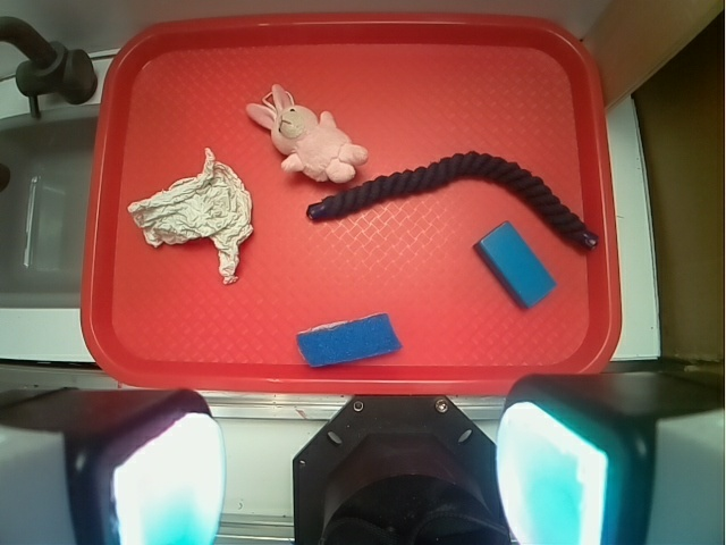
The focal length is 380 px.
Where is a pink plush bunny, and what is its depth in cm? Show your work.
Position in the image: (309, 140)
Edges: (286, 155), (330, 112)
Size in the image = √((330 − 286)² + (155 − 112)²) = 62 px
True size ≈ 5.3 cm
Depth = focal length × true size / size in the image = 380 × 5.3 / 62 = 32.5 cm
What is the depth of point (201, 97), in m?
0.342
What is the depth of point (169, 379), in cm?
31.2
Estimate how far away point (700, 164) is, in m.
0.264
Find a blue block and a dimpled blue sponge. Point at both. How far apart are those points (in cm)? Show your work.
Blue block: pixel (514, 263), depth ≈ 30.8 cm
Dimpled blue sponge: pixel (349, 341), depth ≈ 29.8 cm
Gap in the image plane ≈ 15.0 cm
Depth gap = 30.8 − 29.8 = 1.0 cm
Distance = √(gap in the image plane² + depth gap²) = √(15.0² + 1.0²) = 15.0 cm
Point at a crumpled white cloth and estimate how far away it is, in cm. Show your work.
Position in the image: (192, 211)
Edges: (173, 183), (236, 269)
Size in the image = √((236 − 173)² + (269 − 183)²) = 107 px
True size ≈ 9.1 cm
Depth = focal length × true size / size in the image = 380 × 9.1 / 107 = 32.3 cm
